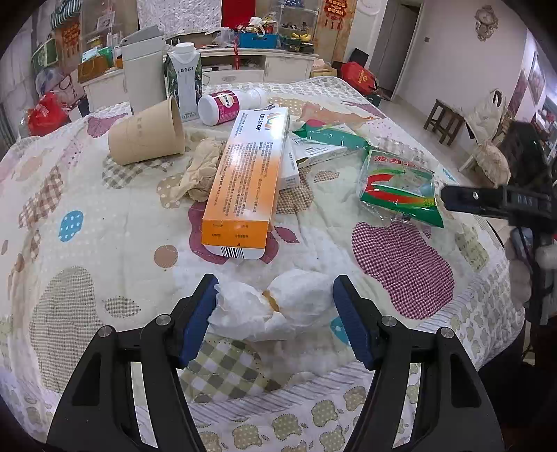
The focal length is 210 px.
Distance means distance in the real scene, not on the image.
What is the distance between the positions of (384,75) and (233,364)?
4236mm

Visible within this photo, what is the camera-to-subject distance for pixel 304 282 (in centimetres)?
12.1

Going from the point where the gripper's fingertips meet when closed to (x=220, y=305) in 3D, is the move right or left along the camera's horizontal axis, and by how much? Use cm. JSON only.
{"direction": "left", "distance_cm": 2.8}

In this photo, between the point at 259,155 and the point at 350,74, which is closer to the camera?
the point at 259,155

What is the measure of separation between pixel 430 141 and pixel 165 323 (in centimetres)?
266.9

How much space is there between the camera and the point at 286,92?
42.3 centimetres

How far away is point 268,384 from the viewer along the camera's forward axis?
109 mm

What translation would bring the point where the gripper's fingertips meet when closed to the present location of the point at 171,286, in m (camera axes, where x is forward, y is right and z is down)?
(0.011, -0.077, 0.009)

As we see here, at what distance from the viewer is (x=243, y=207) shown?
0.526 ft

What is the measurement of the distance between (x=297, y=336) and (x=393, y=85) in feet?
13.555

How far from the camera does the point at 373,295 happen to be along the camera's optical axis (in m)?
0.155

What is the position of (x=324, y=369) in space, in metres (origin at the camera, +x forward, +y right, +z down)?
(0.118, 0.033, 0.095)

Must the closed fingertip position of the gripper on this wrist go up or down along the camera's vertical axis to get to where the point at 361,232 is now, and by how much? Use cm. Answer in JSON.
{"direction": "up", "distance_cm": 3.1}

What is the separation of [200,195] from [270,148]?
76 millimetres

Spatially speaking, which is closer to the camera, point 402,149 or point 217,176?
point 217,176

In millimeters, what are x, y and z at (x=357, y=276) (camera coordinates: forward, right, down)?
(164, 67, 40)

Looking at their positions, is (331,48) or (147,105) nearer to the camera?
(147,105)

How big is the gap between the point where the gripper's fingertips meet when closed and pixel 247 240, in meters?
0.038

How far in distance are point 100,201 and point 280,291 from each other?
0.216 metres

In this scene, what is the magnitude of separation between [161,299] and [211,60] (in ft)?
5.942

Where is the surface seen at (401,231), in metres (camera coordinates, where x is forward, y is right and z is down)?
(0.202, 0.135, 0.004)

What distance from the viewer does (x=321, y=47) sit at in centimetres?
148.5

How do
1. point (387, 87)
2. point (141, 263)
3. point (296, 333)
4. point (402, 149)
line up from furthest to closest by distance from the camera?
point (387, 87) → point (402, 149) → point (141, 263) → point (296, 333)

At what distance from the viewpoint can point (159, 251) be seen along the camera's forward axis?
0.516 feet

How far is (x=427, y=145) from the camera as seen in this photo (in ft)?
5.571

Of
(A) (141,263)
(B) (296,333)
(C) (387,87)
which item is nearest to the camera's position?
(B) (296,333)

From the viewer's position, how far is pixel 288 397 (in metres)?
0.105
